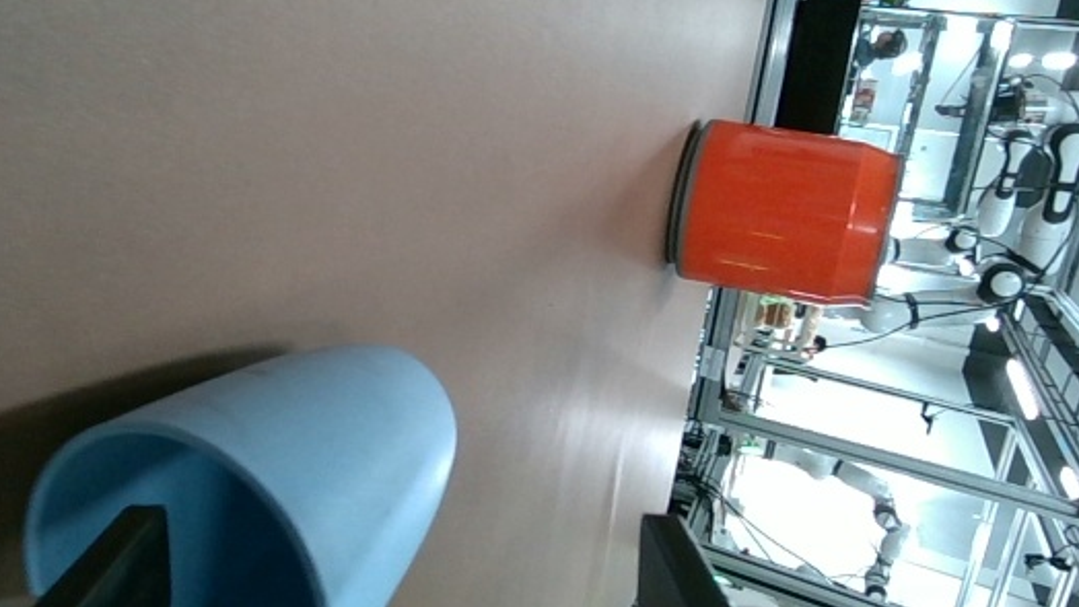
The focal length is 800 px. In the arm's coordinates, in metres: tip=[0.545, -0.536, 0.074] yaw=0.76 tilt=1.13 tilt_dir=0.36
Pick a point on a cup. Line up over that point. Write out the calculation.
Cup: pixel (349, 453)
Where the gripper would land: (356, 538)
Offset right in the picture ≈ 0.014 m
Offset up in the picture ≈ 0.009 m
Picture right, in the arm's axes = (cos(yaw), sin(yaw)) = (cos(0.76), sin(0.76)) = (0.725, 0.689)
Picture up, in the arm's axes = (-sin(yaw), cos(yaw)) = (-0.689, 0.725)
Move = offset right * picture right + offset up * picture up = 0.014 * (0.725, 0.689) + 0.009 * (-0.689, 0.725) = (0.004, 0.016) m
Goal = tip + move = (0.545, -0.536) + (0.004, 0.016) = (0.549, -0.520) m
Length of the move = sqrt(0.004^2 + 0.016^2) = 0.016 m
Lined up before the move (within 0.02 m)? 0.016 < 0.02, so yes
